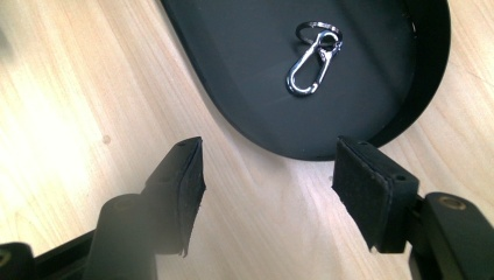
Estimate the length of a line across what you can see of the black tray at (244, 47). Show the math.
Actual size ≈ 15.0 cm
Edges: (200, 79), (439, 79)
Apparent size = 439 - 200 = 239 px
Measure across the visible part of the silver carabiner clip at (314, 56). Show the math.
Actual size ≈ 5.3 cm
Edges: (307, 94), (322, 23)
Apparent size = √((322 - 307)² + (94 - 23)²) = 73 px
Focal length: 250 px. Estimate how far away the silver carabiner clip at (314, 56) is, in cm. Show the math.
Depth = focal length · actual size / apparent size = 250 · 5.3 / 73 = 18.2 cm
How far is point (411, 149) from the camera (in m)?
0.179
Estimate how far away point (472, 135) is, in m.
0.179
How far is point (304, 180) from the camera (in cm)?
17.9
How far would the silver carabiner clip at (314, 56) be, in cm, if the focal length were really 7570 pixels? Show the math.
Depth = focal length · actual size / apparent size = 7570 · 5.3 / 73 = 549.6 cm
